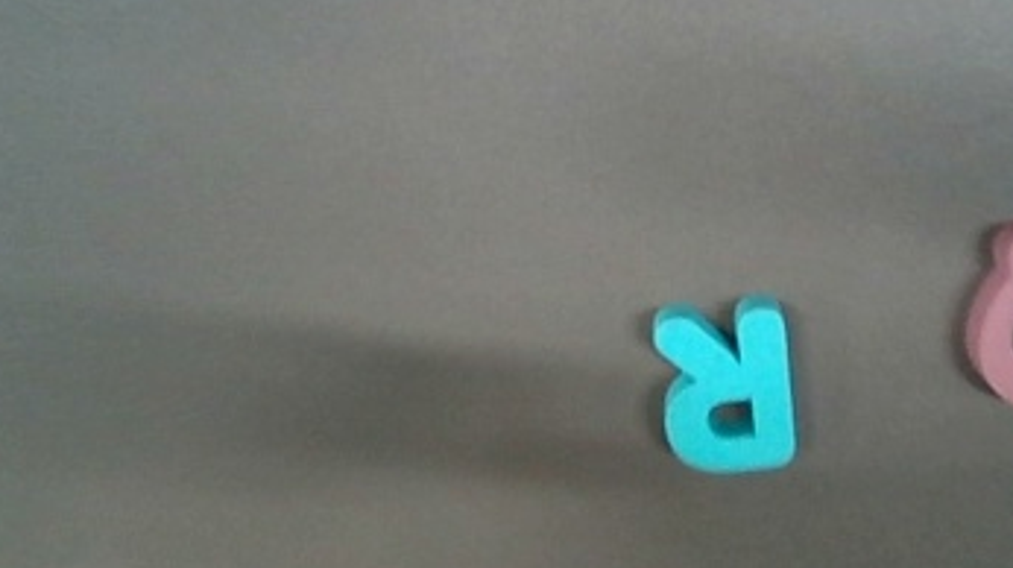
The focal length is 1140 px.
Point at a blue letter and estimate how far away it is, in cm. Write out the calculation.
Location: (715, 382)
Endpoints: (720, 333), (733, 473)
Size in pixels = sqrt((733 - 720)**2 + (473 - 333)**2) = 141 px
Real size ~ 2.9 cm
Depth = focal length * real size / size in pixels = 1140 * 2.9 / 141 = 23.4 cm
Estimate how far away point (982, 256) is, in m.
0.220
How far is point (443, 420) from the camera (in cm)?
23.0
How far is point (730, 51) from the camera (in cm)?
21.1
